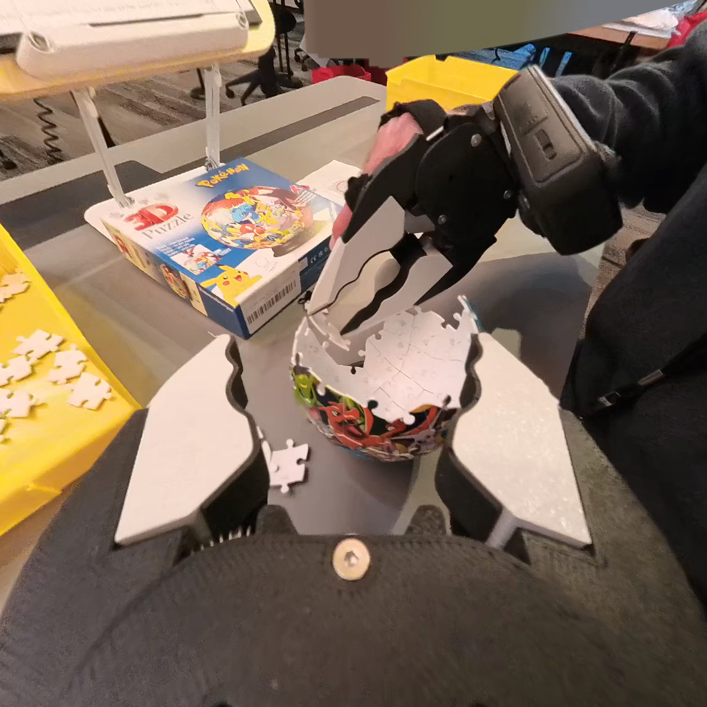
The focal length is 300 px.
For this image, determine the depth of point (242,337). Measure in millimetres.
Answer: 289
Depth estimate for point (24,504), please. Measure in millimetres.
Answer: 171
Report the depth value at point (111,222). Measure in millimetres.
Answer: 298
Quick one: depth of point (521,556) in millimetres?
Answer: 54
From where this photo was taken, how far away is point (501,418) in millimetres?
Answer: 80
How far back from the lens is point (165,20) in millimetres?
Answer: 276
